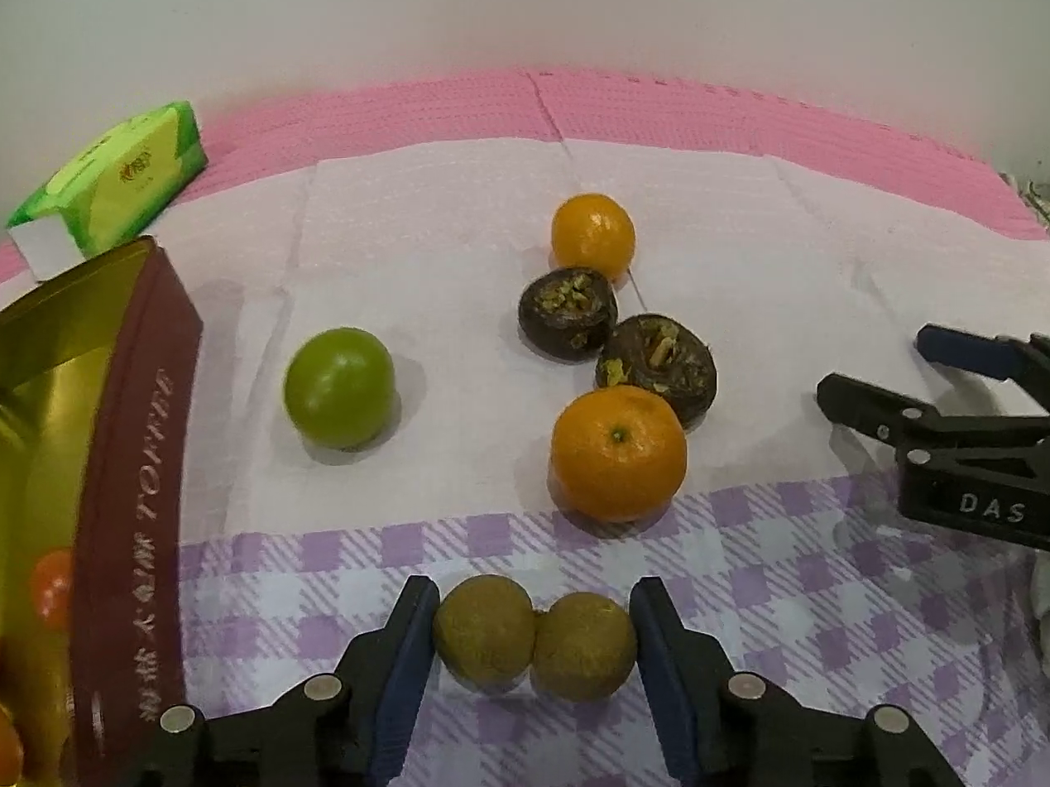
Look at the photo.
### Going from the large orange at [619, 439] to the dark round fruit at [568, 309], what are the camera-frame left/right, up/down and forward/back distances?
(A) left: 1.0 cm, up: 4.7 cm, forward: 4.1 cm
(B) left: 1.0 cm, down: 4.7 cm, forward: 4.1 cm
(A) left: 1.0 cm, up: 4.7 cm, forward: 4.1 cm

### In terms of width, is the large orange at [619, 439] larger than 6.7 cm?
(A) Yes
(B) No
(B) No

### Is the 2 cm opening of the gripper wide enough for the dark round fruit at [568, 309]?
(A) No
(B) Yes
(A) No

